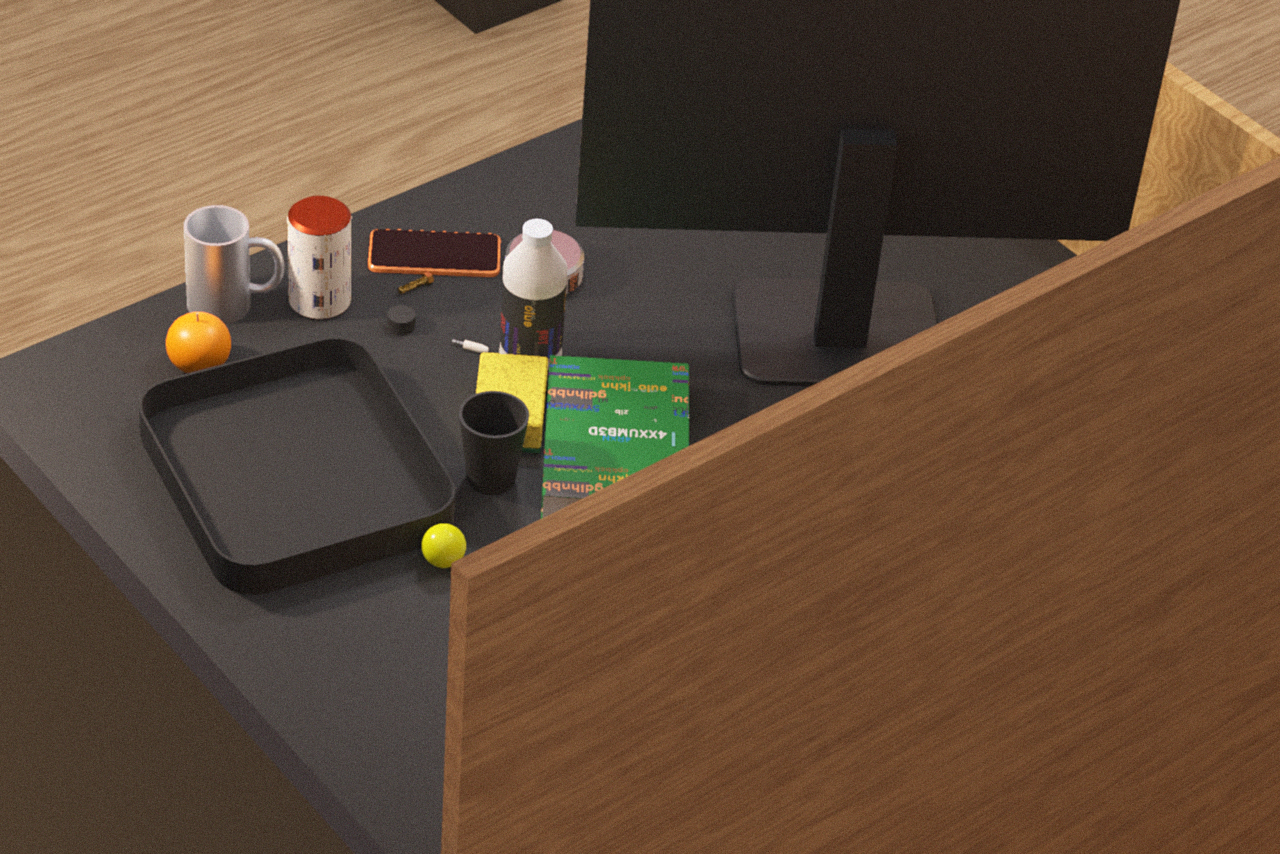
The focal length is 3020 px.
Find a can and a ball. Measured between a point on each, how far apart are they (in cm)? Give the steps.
Can: at (319, 257), depth: about 315.4 cm
Ball: at (443, 545), depth: about 292.3 cm
Gap across the image: about 32.6 cm
Depth gap = 315.4 - 292.3 = 23.1 cm
Straight-line distance = sqrt(gap across the image^2 + depth gap^2) = sqrt(32.6^2 + 23.1^2) = 40.0 cm
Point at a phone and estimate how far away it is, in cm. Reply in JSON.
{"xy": [434, 253], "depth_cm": 329.9}
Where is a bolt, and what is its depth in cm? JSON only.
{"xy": [417, 283], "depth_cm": 325.9}
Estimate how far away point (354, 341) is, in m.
3.131
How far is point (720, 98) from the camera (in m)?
3.030
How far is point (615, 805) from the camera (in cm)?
241.9
